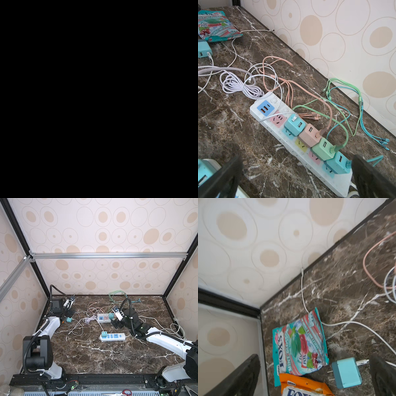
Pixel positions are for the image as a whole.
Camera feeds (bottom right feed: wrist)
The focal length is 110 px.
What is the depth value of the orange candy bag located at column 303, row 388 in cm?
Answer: 23.5 centimeters.
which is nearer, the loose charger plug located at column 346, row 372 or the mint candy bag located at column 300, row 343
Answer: The loose charger plug.
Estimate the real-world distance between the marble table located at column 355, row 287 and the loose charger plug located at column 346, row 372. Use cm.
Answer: 17.6 centimeters.
